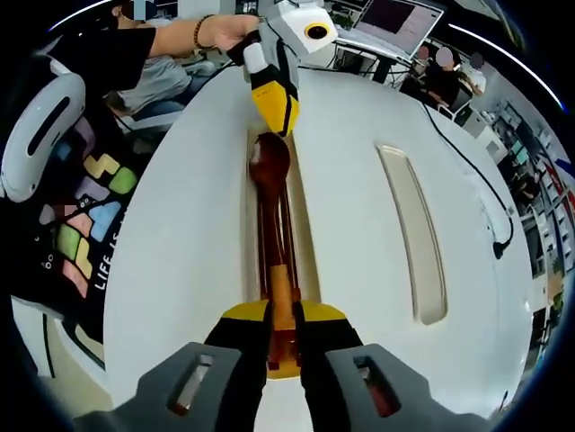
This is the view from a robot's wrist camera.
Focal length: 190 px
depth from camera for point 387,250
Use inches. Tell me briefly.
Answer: Along the camera's viewing axis, point 387,250 is 6.5 inches out.
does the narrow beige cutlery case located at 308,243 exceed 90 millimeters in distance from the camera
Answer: yes
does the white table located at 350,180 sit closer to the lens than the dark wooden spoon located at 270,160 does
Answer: no
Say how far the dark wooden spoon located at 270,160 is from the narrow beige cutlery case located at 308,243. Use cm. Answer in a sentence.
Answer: The vector from the dark wooden spoon located at 270,160 to the narrow beige cutlery case located at 308,243 has a length of 7.9 centimeters.
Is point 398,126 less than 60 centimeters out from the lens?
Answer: yes
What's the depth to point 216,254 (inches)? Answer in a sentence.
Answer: From where the picture was taken, point 216,254 is about 5.7 inches away.
